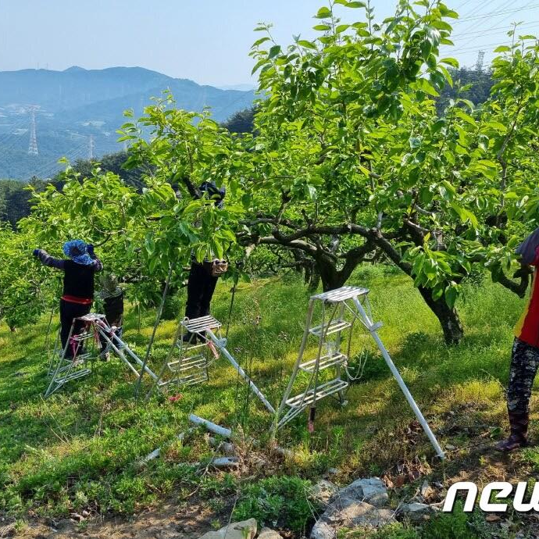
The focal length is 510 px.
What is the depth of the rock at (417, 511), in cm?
388.7
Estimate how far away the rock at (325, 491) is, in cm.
435.4
